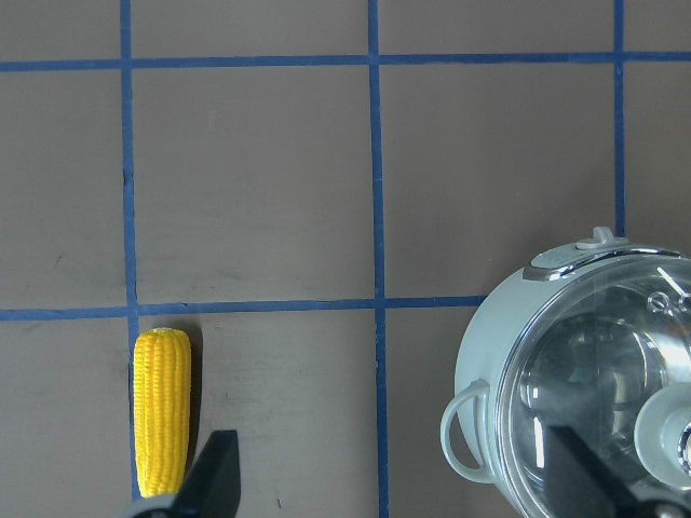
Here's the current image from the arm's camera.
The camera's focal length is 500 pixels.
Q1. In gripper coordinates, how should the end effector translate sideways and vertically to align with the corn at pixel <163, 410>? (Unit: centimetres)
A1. 17.6 centimetres to the left and 10.4 centimetres down

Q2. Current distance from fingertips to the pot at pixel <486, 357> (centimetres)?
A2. Approx. 25.1 centimetres

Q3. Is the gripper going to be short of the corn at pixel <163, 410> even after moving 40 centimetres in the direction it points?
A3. No

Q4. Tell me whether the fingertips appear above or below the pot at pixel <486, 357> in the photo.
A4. Below

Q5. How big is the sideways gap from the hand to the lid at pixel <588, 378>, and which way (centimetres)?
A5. 19.5 centimetres to the right

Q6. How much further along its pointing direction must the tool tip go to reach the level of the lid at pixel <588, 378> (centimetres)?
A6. Approx. 26.4 centimetres

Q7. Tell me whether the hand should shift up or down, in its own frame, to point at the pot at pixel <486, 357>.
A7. Down

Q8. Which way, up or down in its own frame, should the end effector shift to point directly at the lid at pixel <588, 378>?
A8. Down

